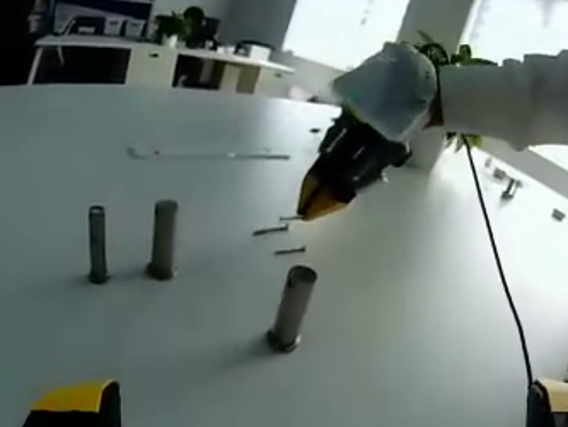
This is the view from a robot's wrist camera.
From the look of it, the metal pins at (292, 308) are 0.239 m from the camera.
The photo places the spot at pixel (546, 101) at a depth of 0.255 m.
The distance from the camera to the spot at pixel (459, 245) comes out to 0.519 m.
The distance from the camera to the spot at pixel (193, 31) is 3.360 m.
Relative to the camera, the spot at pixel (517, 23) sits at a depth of 1.997 m.
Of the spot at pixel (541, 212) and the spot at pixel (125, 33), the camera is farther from the spot at pixel (125, 33).
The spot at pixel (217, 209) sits 0.425 m from the camera.
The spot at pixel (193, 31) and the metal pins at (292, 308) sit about 3.809 m from each other.
